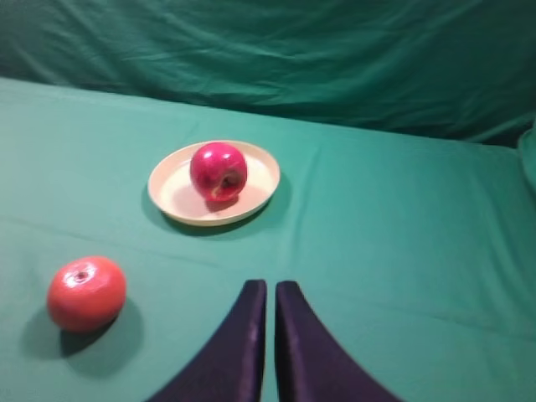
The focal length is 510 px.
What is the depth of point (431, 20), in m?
0.706
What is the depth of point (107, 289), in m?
0.450
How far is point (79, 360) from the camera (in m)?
0.451
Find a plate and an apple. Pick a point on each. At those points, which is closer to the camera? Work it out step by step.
Plate: at (261, 187), depth ≈ 65.9 cm
Apple: at (219, 170), depth ≈ 56.5 cm
Compare the depths: 56.5 < 65.9
Closer: apple
